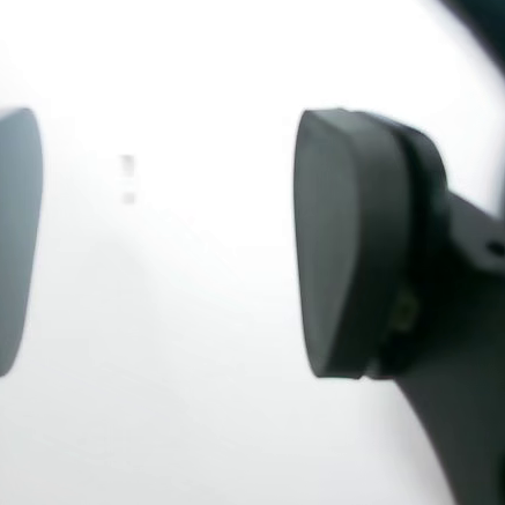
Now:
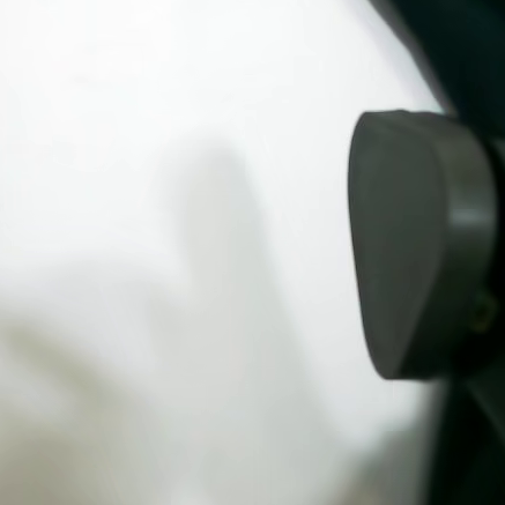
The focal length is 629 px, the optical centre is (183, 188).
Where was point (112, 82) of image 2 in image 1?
[265, 34]
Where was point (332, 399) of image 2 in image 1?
hidden
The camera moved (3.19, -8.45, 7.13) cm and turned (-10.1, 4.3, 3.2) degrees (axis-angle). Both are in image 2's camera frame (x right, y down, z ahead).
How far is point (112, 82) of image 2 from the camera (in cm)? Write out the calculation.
Same point in image 1: (265, 34)
Lens distortion: small
Corrected for the turn = (265, 34) rotated by (10.1, -4.3, -3.2) degrees = (208, -92)
Parallax in y = -92 − 82 = -174 px
Pixels from centre = -92 − 188 = -280 px
Depth = (focal length × move down − pixels from centre × move ahead) / parallax = (629 × (-8.45) − (-280) × 7.13) / (-174) = (-5315.05 − (-1996.4)) / (-174) = -3318.65 / (-174) = 19.1 cm
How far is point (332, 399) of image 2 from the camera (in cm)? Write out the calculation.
Same point in image 1: hidden, so can't triangulate
Estimated depth ≈ 15.6 cm
